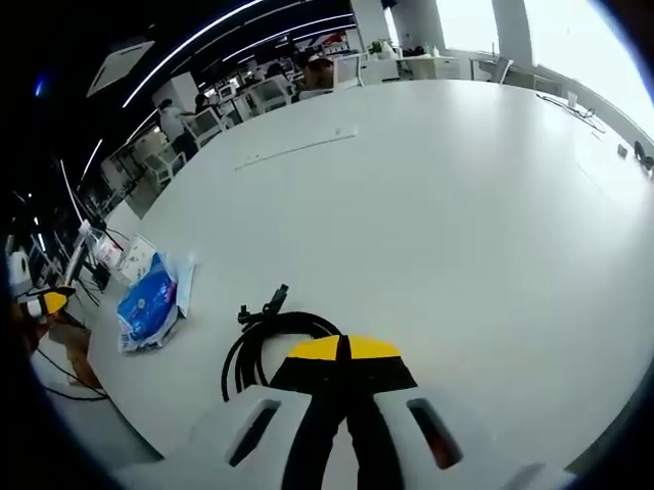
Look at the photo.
Estimate the true distance between the table at (x=439, y=204) and the point at (x=197, y=109). A rough figure will do.
3.30 m
Distance, the point at (x=360, y=354) to the point at (x=201, y=159)? A rough figure will do.
0.86 m
depth from camera for the table at (x=439, y=204)
A rough figure will do.
0.22 m
